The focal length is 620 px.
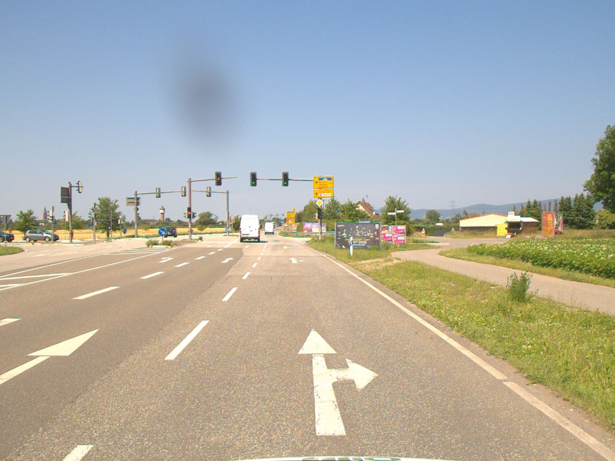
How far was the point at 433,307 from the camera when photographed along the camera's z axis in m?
11.4

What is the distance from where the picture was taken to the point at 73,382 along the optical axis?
20.3 ft

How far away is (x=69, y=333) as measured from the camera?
914 centimetres

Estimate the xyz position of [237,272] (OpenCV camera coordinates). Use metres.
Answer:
(-2.48, 1.43, 21.97)

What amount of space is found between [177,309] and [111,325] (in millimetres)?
2193

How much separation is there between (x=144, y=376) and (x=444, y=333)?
14.8ft

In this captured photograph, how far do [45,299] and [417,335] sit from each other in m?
8.44

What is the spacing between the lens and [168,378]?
20.6ft

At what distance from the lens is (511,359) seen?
713 cm

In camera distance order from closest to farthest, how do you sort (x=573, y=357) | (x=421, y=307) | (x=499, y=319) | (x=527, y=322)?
(x=573, y=357) < (x=527, y=322) < (x=499, y=319) < (x=421, y=307)

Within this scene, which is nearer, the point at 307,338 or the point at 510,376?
the point at 510,376

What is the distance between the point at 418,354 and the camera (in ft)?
24.8

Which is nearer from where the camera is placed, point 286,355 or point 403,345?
point 286,355

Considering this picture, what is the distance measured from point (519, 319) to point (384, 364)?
375 centimetres

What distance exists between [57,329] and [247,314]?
3.22 metres

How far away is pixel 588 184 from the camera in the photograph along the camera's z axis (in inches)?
2368

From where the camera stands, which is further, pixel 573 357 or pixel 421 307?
pixel 421 307

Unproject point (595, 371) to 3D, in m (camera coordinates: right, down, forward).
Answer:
(2.90, 1.35, 6.22)

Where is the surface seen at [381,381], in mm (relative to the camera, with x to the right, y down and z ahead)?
(736, 1441, 6206)

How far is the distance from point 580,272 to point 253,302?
44.2 feet

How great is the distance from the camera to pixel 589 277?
1888 centimetres

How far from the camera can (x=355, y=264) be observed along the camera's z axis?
27.2m

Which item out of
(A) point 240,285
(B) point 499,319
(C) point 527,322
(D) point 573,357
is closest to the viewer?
(D) point 573,357
